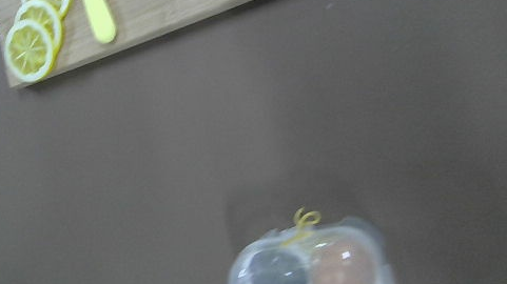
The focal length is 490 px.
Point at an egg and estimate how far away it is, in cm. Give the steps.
Pixel: (342, 265)
Opposite edges: (311, 275), (374, 275)
Apparent size = 374 - 311 = 63 px
True size: about 3.9 cm
Distance = focal length * true size / apparent size = 490 * 3.9 / 63 = 30.3 cm
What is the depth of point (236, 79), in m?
0.387
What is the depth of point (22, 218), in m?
0.488
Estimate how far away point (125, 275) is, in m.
0.434
